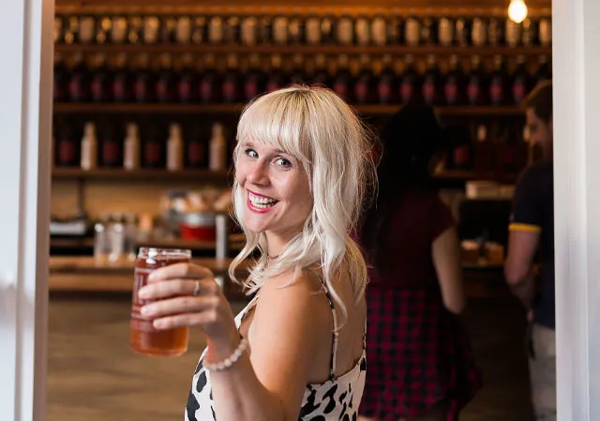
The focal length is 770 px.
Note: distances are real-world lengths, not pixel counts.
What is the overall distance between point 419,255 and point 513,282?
0.39 metres

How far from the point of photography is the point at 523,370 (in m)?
3.14

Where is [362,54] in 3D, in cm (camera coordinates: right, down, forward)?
(41, -102, 505)

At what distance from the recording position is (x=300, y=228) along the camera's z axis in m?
1.37

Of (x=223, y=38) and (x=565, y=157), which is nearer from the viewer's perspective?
(x=565, y=157)

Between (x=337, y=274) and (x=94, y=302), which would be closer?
(x=337, y=274)

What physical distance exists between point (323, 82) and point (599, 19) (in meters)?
3.59

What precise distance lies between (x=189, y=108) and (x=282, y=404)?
4194mm

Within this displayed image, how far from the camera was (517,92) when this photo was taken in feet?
16.4

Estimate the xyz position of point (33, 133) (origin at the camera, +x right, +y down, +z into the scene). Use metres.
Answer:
(-0.54, -0.16, 1.57)

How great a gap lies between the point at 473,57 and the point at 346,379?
13.4 feet

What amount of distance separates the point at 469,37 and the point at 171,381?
10.6 feet

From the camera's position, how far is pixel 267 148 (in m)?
1.31

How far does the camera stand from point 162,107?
5141 mm

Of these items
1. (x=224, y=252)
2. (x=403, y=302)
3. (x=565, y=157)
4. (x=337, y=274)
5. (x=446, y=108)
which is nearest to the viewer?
(x=337, y=274)

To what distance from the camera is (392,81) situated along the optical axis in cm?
504

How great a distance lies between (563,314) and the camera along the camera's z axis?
1.59m

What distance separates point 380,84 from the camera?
5.02 meters

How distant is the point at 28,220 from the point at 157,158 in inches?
146

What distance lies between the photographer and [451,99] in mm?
5012

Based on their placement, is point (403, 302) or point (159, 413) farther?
point (159, 413)

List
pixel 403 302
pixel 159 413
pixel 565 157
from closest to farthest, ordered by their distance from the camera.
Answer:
pixel 565 157 < pixel 403 302 < pixel 159 413

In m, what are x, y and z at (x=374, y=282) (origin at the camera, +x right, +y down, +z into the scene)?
(0.24, 0.23, 2.43)
